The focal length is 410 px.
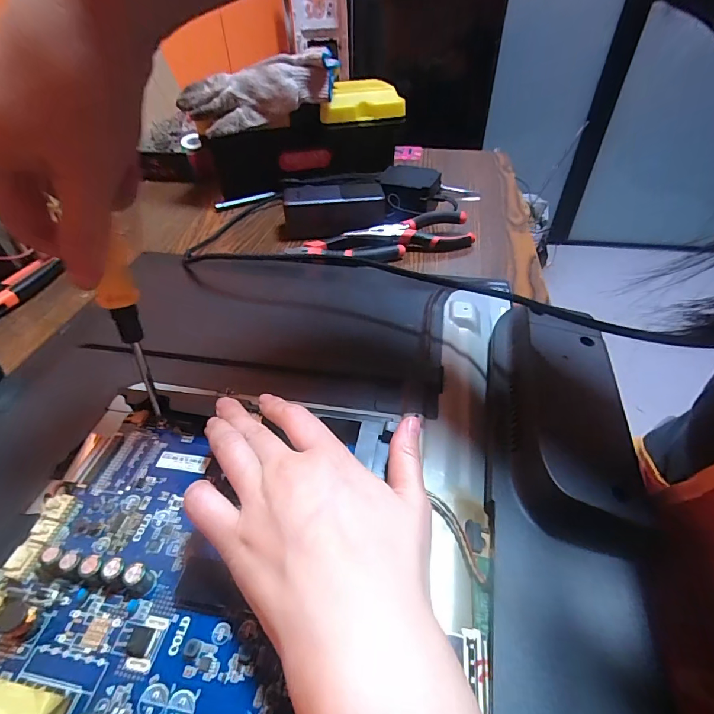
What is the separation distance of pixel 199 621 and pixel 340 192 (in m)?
0.462

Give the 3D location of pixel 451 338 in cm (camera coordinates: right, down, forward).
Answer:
(7.8, -1.5, 33.4)

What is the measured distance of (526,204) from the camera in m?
1.538

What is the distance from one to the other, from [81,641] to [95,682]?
1.9 centimetres

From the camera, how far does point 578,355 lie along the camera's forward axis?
0.289m

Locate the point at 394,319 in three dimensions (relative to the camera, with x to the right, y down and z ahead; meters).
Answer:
(0.032, -0.032, 0.349)

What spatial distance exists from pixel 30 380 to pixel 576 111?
72.00 inches

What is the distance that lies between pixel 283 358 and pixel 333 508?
0.569 feet

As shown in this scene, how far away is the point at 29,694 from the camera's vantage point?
0.490ft

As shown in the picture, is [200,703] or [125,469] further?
[125,469]

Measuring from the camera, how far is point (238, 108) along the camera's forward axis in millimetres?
518

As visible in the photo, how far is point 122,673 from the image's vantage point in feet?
0.547

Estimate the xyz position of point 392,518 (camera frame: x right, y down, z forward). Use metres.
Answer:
(0.014, 0.065, 0.164)

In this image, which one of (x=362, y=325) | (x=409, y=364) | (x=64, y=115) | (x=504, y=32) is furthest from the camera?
(x=504, y=32)

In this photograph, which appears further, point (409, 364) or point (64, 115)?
point (409, 364)

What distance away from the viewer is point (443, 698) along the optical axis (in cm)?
11.7

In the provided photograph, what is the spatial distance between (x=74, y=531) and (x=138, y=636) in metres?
0.069

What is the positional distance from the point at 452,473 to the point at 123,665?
0.183 metres

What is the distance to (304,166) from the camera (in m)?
0.603

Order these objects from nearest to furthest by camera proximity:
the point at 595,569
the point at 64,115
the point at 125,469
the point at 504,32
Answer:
1. the point at 64,115
2. the point at 595,569
3. the point at 125,469
4. the point at 504,32

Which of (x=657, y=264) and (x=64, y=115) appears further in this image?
(x=657, y=264)

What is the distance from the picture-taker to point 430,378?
11.65 inches

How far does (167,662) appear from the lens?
0.169m
